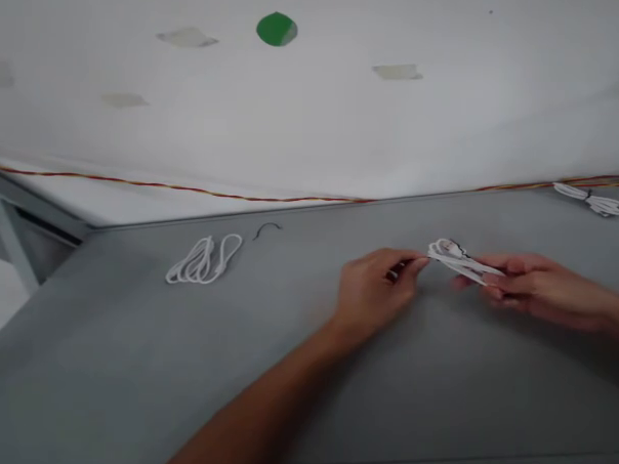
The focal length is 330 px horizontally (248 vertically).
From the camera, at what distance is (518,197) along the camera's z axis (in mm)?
454

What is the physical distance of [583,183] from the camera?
16.55 inches

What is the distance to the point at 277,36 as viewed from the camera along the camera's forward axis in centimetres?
29.7

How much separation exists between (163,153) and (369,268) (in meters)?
0.405

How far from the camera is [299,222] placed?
0.563 meters

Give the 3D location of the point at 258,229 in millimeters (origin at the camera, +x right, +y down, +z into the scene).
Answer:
(-77, -10, 578)

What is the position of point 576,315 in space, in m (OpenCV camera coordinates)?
(0.232, 0.100, 0.264)

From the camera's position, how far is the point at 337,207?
56.4cm

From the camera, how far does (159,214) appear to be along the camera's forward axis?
2.096 ft

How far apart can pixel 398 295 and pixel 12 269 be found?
0.656 meters

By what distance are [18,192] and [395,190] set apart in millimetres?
586

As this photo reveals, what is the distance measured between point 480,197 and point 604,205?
173mm

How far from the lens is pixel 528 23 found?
0.921ft

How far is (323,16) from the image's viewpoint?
0.364 m

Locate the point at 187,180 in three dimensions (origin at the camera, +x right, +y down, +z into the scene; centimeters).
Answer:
(-18.5, -11.2, 56.4)

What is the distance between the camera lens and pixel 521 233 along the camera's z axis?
1.357ft
